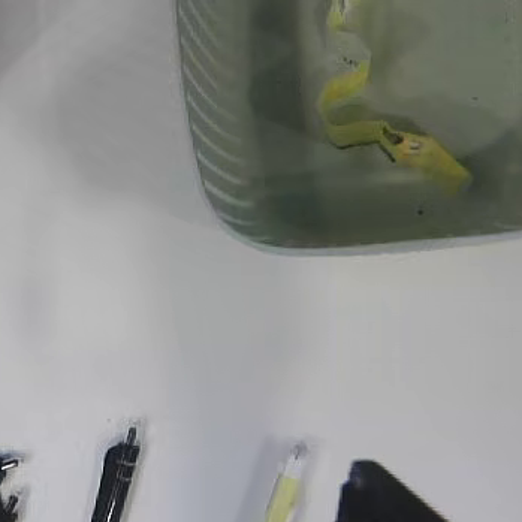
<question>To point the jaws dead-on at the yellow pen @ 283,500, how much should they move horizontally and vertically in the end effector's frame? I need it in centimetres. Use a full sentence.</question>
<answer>The alignment correction needed for the yellow pen @ 283,500 in the gripper's own frame is 5.8 centimetres to the right and 13.9 centimetres down.</answer>
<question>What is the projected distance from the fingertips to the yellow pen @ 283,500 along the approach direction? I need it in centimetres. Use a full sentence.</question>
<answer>Projected onto the approach axis, the distance from the fingertips to the yellow pen @ 283,500 comes to 17.5 centimetres.</answer>
